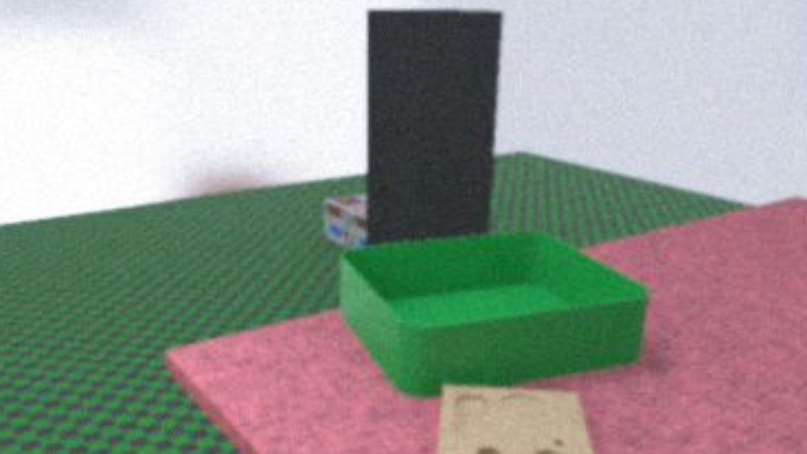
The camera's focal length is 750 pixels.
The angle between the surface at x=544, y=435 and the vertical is 89 deg.
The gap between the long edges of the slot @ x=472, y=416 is 38 millimetres.
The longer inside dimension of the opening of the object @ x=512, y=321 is 325 millimetres.
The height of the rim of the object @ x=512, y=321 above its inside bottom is 86 millimetres.
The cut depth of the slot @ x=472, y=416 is 6 millimetres.
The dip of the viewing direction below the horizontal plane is 16 deg.
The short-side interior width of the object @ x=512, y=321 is 285 millimetres.
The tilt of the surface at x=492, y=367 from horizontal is 90 deg.
